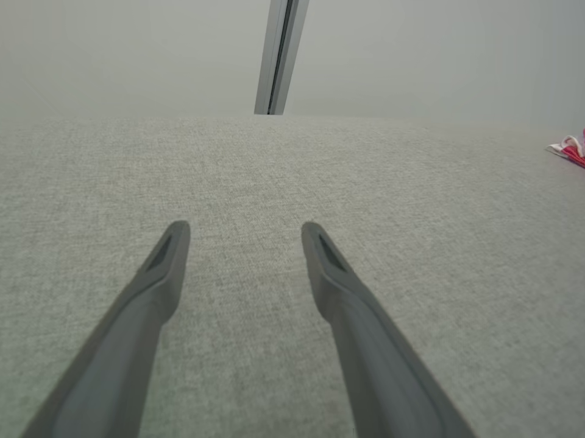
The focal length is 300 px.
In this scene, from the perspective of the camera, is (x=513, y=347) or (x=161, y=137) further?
(x=161, y=137)

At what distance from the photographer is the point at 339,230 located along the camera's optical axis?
158 millimetres

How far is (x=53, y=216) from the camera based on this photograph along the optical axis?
0.123m

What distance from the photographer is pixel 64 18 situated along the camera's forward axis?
37.3cm

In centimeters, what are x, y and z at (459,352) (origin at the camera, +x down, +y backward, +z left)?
(5.1, -12.0, -6.3)

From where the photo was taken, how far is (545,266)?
0.173 metres

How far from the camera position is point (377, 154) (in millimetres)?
242

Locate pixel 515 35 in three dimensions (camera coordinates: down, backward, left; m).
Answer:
(-0.406, -0.679, -0.492)

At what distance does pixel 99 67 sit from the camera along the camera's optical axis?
431 millimetres

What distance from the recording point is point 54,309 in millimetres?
93

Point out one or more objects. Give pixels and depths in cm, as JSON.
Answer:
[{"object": "metal post", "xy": [280, 57], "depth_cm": 55.3}]

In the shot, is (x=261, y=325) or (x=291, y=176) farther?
(x=291, y=176)

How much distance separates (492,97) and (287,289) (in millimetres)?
891

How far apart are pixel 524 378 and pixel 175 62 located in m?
0.556

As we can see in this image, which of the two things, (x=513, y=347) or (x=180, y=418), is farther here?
(x=513, y=347)

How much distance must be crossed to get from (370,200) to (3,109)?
0.585m

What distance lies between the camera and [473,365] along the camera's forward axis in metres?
0.117

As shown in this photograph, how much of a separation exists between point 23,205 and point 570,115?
129.5 cm
